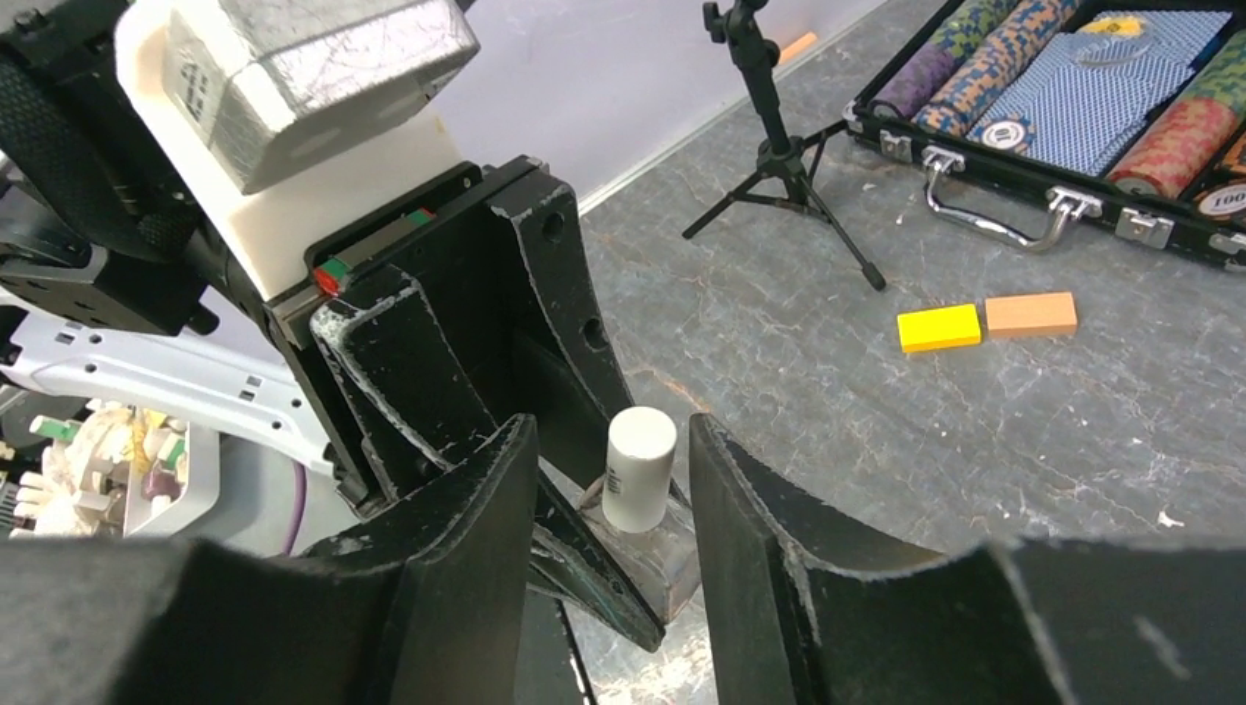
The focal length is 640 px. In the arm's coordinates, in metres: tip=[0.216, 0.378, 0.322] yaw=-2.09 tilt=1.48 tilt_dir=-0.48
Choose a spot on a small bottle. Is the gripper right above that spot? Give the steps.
Small bottle: at (638, 520)
Going straight down, the gripper lands at: (613, 425)
Error right in the picture ≈ -0.002 m
Error up in the picture ≈ -0.017 m
Picture right, in the arm's axes = (cos(yaw), sin(yaw)) = (cos(-2.09), sin(-2.09)) = (-0.496, -0.868)
Picture up, in the arm's axes = (-sin(yaw), cos(yaw)) = (0.868, -0.496)
Move = error right * picture right + error up * picture up = -0.002 * (-0.496, -0.868) + (-0.017) * (0.868, -0.496) = (-0.014, 0.010) m
Goal = tip + move = (0.216, 0.378) + (-0.014, 0.010) = (0.202, 0.388) m
Distance to move = sqrt((-0.014)^2 + 0.010^2) = 0.017 m
Lined up (within 0.02 m)? 0.017 < 0.02, so yes
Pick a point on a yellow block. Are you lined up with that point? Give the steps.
Yellow block: at (936, 329)
Going straight down, the gripper lands at: (613, 425)
Error right in the picture ≈ 0.111 m
Error up in the picture ≈ 0.188 m
Picture right, in the arm's axes = (cos(yaw), sin(yaw)) = (cos(-2.09), sin(-2.09)) = (-0.496, -0.868)
Picture up, in the arm's axes = (-sin(yaw), cos(yaw)) = (0.868, -0.496)
Move = error right * picture right + error up * picture up = 0.111 * (-0.496, -0.868) + 0.188 * (0.868, -0.496) = (0.108, -0.190) m
Goal = tip + move = (0.216, 0.378) + (0.108, -0.190) = (0.324, 0.188) m
Distance to move = sqrt(0.108^2 + (-0.190)^2) = 0.219 m
Lined up (within 0.02 m)? 0.219 >= 0.02, so no
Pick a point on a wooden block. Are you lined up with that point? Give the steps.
Wooden block: at (1023, 316)
Going straight down, the gripper lands at: (613, 425)
Error right in the picture ≈ 0.164 m
Error up in the picture ≈ 0.183 m
Picture right, in the arm's axes = (cos(yaw), sin(yaw)) = (cos(-2.09), sin(-2.09)) = (-0.496, -0.868)
Picture up, in the arm's axes = (-sin(yaw), cos(yaw)) = (0.868, -0.496)
Move = error right * picture right + error up * picture up = 0.164 * (-0.496, -0.868) + 0.183 * (0.868, -0.496) = (0.077, -0.233) m
Goal = tip + move = (0.216, 0.378) + (0.077, -0.233) = (0.293, 0.145) m
Distance to move = sqrt(0.077^2 + (-0.233)^2) = 0.245 m
Lined up (within 0.02 m)? 0.245 >= 0.02, so no
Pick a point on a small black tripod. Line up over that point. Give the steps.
Small black tripod: at (776, 150)
Going straight down, the gripper lands at: (613, 425)
Error right in the picture ≈ 0.036 m
Error up in the picture ≈ 0.335 m
Picture right, in the arm's axes = (cos(yaw), sin(yaw)) = (cos(-2.09), sin(-2.09)) = (-0.496, -0.868)
Picture up, in the arm's axes = (-sin(yaw), cos(yaw)) = (0.868, -0.496)
Move = error right * picture right + error up * picture up = 0.036 * (-0.496, -0.868) + 0.335 * (0.868, -0.496) = (0.273, -0.197) m
Goal = tip + move = (0.216, 0.378) + (0.273, -0.197) = (0.489, 0.181) m
Distance to move = sqrt(0.273^2 + (-0.197)^2) = 0.337 m
Lined up before the move (within 0.02 m)? 0.337 >= 0.02, so no
